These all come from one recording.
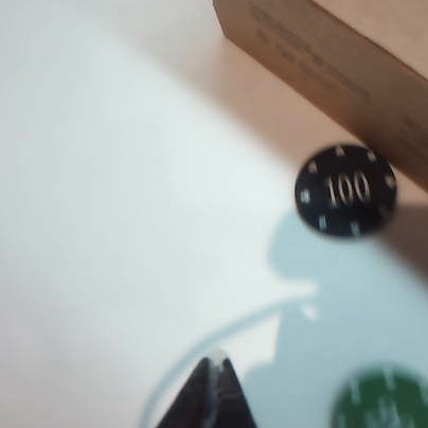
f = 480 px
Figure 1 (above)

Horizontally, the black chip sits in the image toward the right.
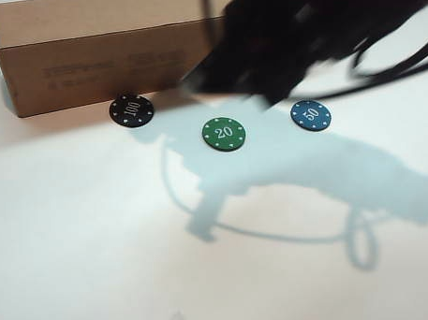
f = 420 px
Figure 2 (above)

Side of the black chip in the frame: left.
